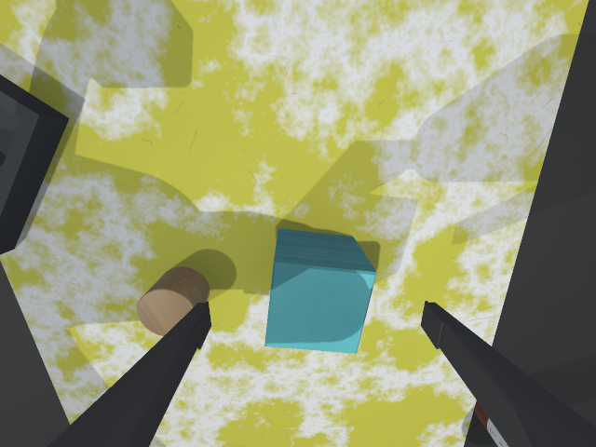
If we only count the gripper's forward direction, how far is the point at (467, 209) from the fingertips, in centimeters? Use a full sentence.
Along the gripper's pointing direction, the point at (467, 209) lies ahead of the fingertips by 5.1cm.
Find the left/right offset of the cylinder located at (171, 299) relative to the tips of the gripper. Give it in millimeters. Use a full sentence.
Centering the tool tip on the cylinder located at (171, 299) calls for a sideways translation of 82mm left.
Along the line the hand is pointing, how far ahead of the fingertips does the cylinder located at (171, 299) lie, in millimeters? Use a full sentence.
Along the tool axis, the cylinder located at (171, 299) sits beyond the tool tip by 19mm.
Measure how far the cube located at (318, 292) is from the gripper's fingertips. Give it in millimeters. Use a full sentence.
From the fingertips, the distance to the cube located at (318, 292) comes to 13mm.
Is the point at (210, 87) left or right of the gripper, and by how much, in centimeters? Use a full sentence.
The left-right offset of the point at (210, 87) with respect to the end effector is 5.6cm left.
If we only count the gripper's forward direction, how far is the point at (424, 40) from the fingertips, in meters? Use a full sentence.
Along the tool axis, the point at (424, 40) sits beyond the tool tip by 0.050m.
